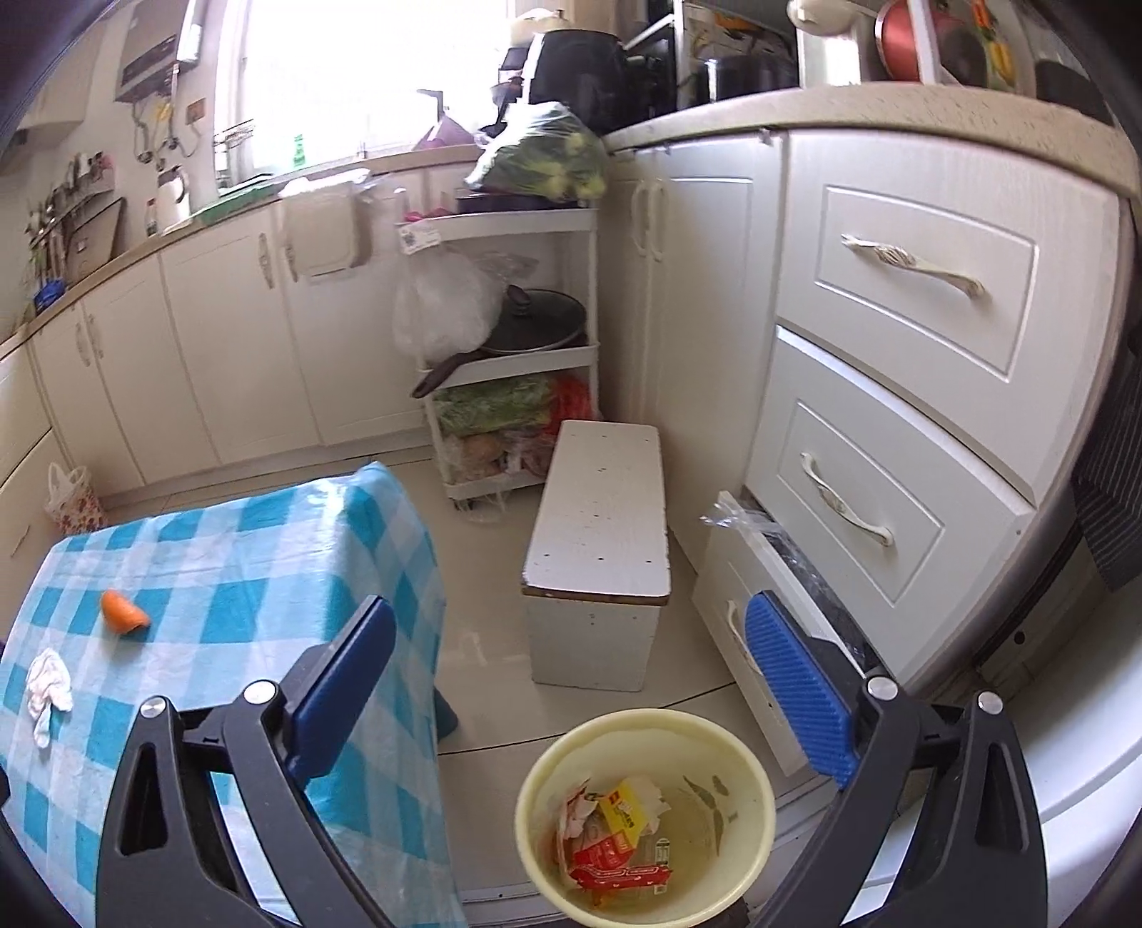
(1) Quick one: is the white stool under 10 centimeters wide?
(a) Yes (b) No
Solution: b
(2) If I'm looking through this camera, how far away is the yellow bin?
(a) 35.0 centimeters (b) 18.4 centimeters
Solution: a
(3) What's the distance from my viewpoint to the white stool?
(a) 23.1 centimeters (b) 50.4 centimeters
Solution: b
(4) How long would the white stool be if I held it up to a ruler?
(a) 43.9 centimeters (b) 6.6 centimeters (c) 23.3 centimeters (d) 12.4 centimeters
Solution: a
